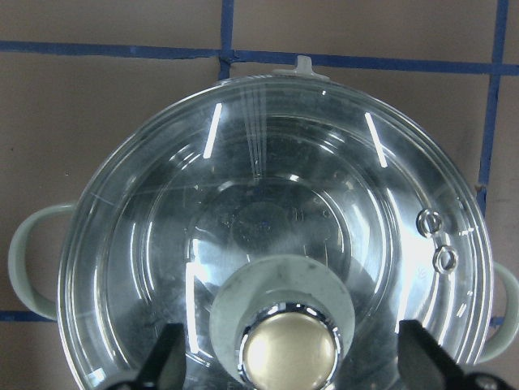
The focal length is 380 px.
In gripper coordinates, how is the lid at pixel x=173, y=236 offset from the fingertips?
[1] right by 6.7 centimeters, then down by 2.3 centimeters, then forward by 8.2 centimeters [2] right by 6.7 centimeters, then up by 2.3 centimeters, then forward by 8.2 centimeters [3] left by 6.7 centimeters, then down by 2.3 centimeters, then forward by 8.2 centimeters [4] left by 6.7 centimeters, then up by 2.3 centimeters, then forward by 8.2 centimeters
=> [4]
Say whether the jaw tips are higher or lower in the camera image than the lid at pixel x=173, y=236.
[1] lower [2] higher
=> [1]
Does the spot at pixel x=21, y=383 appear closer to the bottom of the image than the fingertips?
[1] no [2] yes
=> [2]
